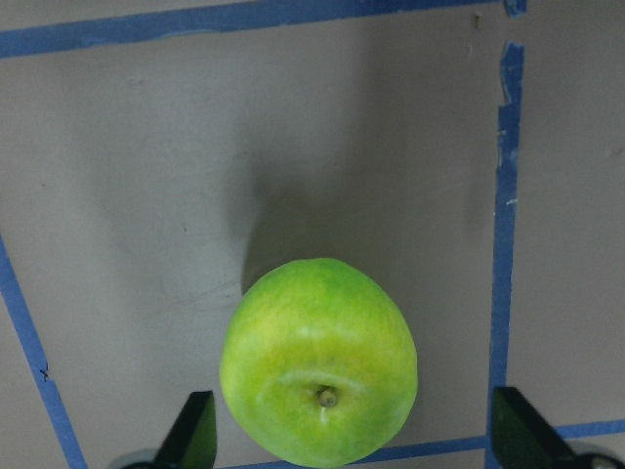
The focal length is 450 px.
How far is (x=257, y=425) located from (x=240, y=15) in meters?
0.159

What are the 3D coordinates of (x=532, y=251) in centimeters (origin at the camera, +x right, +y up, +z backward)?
(10.7, -0.8, -22.2)

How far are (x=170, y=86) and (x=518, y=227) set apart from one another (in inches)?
6.69

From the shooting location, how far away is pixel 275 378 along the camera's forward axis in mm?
162

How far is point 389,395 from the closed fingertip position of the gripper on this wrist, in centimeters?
1.6

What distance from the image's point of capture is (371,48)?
0.609ft

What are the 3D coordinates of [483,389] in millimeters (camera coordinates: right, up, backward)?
(94, -85, -252)

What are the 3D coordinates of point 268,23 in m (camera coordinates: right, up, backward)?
(-0.019, 0.085, -0.180)

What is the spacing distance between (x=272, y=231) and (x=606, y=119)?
0.518ft

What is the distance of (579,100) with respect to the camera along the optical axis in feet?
0.647

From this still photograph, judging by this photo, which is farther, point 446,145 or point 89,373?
point 89,373

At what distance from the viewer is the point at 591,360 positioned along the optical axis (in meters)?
0.249

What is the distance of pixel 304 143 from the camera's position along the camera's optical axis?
0.198 metres

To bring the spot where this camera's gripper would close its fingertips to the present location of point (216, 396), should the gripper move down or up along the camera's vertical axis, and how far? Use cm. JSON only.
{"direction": "down", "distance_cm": 2.9}

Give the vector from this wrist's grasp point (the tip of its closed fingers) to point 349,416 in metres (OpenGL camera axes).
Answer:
(0.000, -0.009, -0.008)

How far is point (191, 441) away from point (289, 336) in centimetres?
5.2

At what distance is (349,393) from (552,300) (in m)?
0.131

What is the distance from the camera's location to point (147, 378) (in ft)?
0.786

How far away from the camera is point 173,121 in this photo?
19.2 centimetres

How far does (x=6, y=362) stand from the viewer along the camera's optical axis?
9.12 inches

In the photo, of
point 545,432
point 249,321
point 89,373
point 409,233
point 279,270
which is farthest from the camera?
point 89,373

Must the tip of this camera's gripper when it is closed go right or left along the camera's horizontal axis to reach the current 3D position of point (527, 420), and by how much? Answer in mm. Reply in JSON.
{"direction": "right", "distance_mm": 45}

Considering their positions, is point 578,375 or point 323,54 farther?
point 578,375

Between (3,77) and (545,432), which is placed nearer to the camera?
(545,432)

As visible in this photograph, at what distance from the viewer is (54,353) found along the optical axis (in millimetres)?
231

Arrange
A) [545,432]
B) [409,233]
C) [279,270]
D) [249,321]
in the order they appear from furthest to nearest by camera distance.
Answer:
[409,233] > [279,270] > [249,321] > [545,432]

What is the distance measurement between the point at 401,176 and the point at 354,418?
0.344ft
